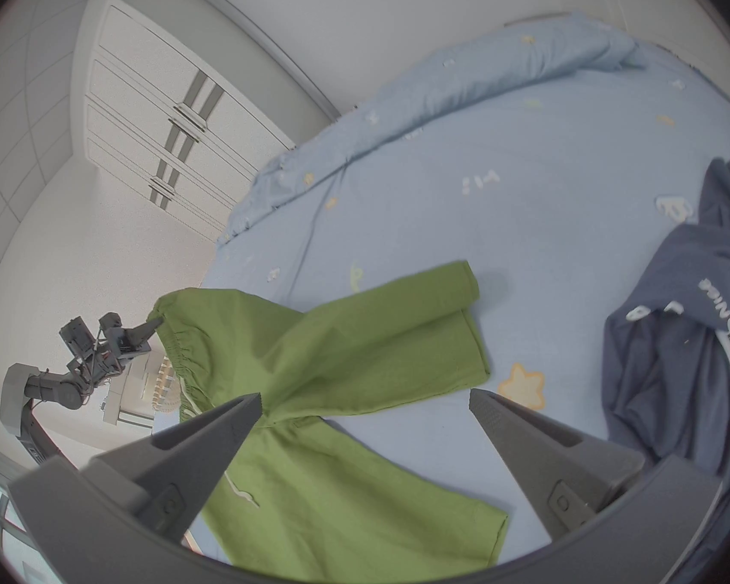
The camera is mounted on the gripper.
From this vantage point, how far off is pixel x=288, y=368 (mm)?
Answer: 190mm
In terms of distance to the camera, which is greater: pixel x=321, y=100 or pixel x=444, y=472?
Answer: Pixel x=321, y=100
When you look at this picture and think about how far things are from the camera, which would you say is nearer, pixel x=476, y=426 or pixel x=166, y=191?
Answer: Pixel x=476, y=426
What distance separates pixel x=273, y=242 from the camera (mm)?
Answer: 538mm
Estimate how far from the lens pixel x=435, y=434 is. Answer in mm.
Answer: 153mm
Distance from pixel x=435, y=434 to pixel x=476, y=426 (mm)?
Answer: 32mm
